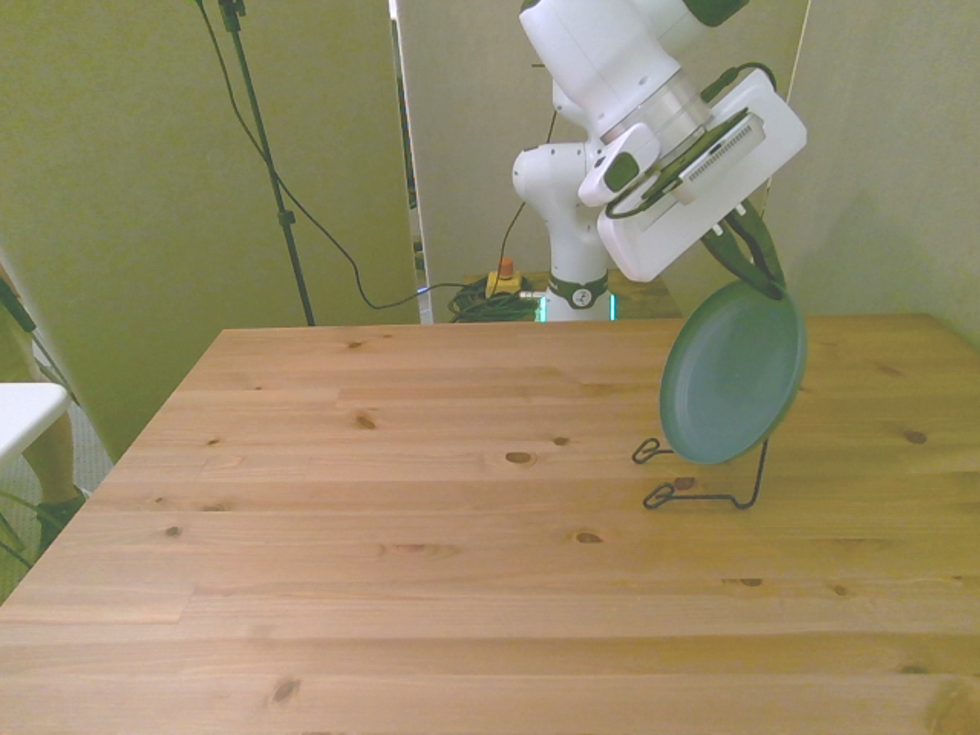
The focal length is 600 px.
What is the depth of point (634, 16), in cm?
47.2
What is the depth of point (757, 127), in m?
0.523
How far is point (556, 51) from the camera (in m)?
0.487
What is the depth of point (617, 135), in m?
0.506
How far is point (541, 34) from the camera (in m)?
0.487
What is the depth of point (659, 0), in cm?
50.9
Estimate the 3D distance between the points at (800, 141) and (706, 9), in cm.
13.8
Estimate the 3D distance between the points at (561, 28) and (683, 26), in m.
0.124
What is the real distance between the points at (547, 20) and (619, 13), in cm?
5.6
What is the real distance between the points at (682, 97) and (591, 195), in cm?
10.2
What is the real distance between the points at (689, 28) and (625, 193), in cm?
15.9
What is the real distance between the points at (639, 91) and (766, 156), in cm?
13.5
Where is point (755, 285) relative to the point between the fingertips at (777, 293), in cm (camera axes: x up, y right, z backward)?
0.6, -2.3, 0.6
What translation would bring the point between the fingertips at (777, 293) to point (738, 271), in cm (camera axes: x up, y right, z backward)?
1.9, -3.9, 0.7
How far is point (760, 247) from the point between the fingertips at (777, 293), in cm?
5.2
